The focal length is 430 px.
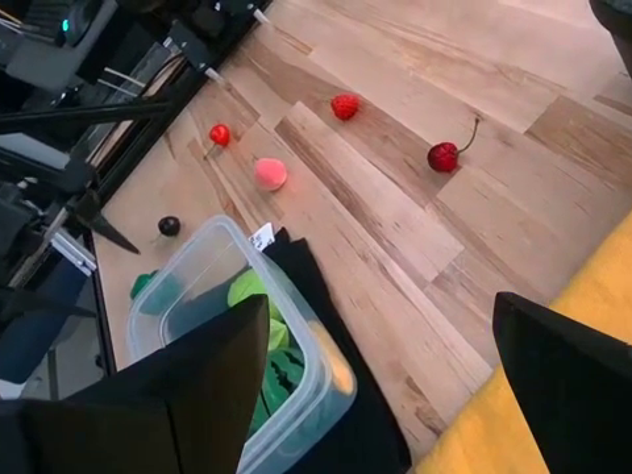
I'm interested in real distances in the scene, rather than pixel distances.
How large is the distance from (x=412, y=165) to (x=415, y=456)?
21.6 cm

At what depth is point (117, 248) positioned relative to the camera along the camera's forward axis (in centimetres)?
60.5

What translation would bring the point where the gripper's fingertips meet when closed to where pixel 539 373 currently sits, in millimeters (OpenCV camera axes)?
(26, 8, -26)

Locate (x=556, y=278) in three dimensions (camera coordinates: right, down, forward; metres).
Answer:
(0.146, 0.025, 0.248)

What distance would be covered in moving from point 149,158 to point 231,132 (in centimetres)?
18.3

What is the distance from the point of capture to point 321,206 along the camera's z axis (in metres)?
0.395

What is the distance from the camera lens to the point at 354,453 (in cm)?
27.3

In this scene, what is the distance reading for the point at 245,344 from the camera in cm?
8.8

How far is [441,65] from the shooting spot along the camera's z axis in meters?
0.373

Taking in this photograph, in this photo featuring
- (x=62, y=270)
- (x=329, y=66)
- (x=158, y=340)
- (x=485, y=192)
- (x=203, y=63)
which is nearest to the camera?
(x=485, y=192)

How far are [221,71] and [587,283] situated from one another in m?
0.562

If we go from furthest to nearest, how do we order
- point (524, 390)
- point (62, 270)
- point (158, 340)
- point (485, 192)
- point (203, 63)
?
point (62, 270)
point (203, 63)
point (158, 340)
point (485, 192)
point (524, 390)

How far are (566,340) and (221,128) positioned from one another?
1.655 ft

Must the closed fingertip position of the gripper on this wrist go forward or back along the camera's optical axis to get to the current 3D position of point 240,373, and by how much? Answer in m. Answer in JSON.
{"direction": "back", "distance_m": 0.022}

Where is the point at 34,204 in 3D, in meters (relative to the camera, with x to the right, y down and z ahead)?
(-0.257, -0.030, 0.409)

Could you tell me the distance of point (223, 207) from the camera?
19.29 inches

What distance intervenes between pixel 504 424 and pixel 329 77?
14.84 inches

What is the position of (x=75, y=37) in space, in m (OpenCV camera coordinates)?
(-0.498, -0.415, 0.921)

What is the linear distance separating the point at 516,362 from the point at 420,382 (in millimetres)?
199

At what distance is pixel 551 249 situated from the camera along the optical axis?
257 mm

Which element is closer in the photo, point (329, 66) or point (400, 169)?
point (400, 169)

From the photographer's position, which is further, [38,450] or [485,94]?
[485,94]

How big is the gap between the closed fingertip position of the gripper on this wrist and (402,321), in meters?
0.202

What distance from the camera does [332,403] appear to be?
268mm

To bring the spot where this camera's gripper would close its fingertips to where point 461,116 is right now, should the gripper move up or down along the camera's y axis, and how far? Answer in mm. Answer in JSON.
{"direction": "up", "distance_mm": 117}

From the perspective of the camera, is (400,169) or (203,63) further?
(203,63)

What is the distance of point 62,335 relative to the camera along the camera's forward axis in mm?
1488
